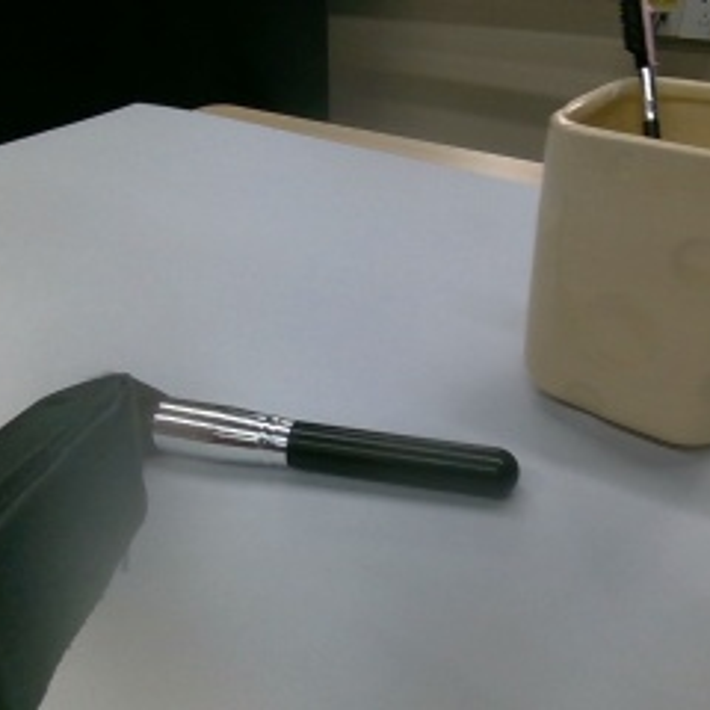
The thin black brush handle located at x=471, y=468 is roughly 0.017 meters across.
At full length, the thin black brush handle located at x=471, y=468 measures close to 0.079 meters.
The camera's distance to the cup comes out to 0.186 meters.
